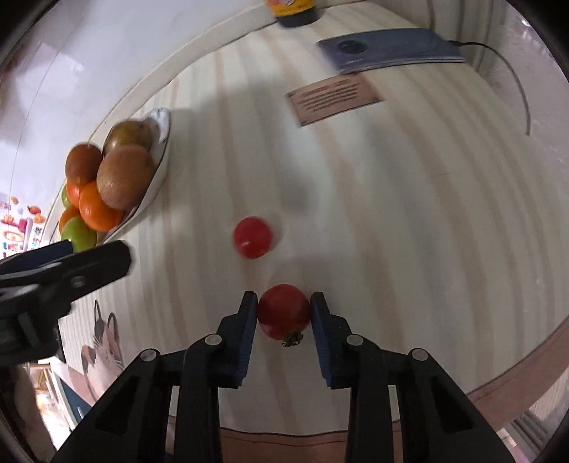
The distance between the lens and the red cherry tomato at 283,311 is 11.1 centimetres.
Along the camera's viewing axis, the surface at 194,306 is 16.0 centimetres out.
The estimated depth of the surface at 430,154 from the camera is 11.6 centimetres.
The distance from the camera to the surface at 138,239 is 20.1 centimetres.
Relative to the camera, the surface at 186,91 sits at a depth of 22.8 centimetres.
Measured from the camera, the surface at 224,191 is 16.7 centimetres away.
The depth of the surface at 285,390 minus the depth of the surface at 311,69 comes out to -3.7 centimetres.
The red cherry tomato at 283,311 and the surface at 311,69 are 21.0 centimetres apart.
